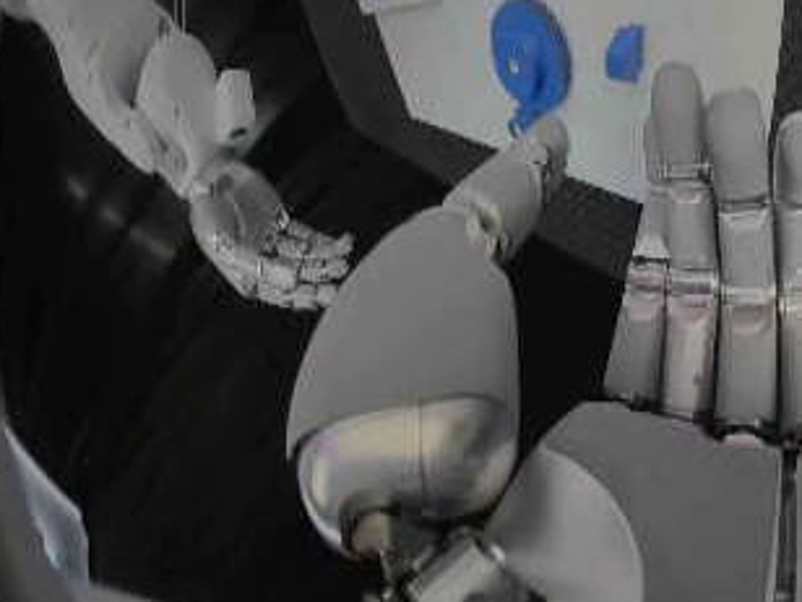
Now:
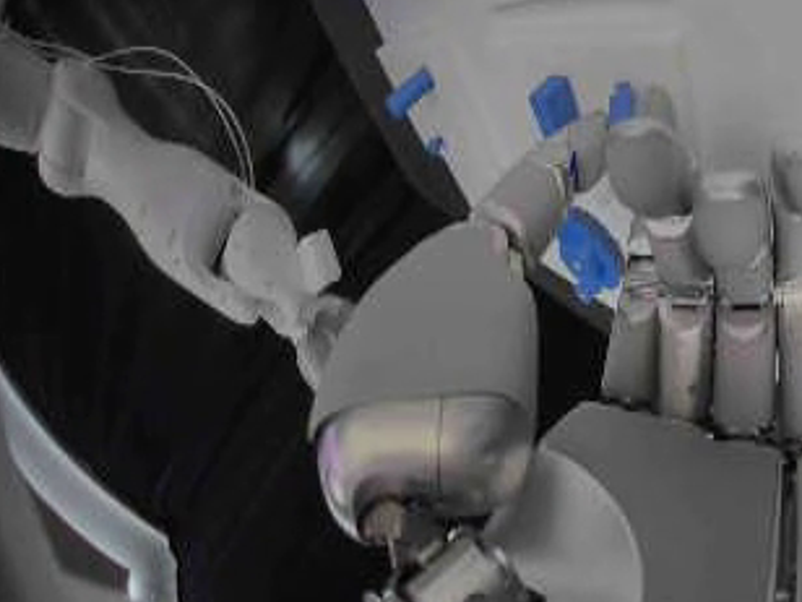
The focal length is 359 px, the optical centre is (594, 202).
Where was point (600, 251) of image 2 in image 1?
[539, 31]
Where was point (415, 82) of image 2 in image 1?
out of view
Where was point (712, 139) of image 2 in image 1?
out of view
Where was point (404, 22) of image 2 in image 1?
out of view
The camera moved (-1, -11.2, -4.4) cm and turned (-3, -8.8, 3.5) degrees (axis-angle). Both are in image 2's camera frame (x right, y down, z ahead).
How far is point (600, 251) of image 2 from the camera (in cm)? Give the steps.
Match in image 1: (539, 31)
Lens distortion: too large to triangulate
Depth by eye ≈ 23.6 cm
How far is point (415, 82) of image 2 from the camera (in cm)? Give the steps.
Match in image 1: out of view, so can't triangulate
Depth by eye ≈ 24.1 cm
